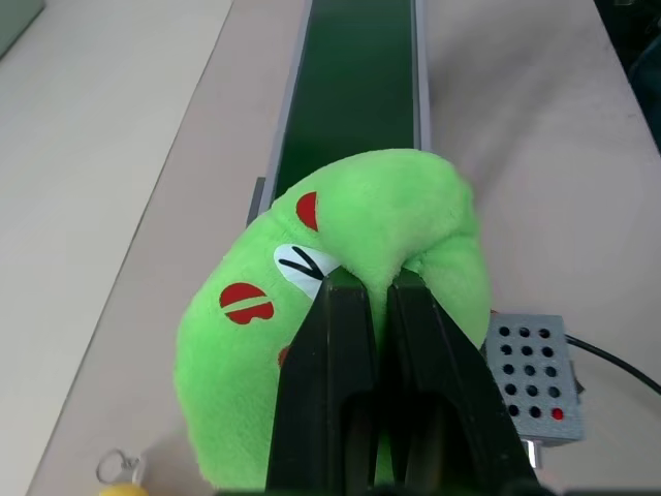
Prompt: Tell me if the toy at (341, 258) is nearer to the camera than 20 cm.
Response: Yep.

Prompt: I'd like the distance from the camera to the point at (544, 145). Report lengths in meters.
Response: 0.294 m.

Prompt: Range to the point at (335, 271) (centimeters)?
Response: 10.0 cm.

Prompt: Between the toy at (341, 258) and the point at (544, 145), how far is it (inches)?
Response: 10.3 in.

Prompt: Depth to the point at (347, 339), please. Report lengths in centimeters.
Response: 6.8 cm.

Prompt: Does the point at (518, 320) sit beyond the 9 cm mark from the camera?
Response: Yep.

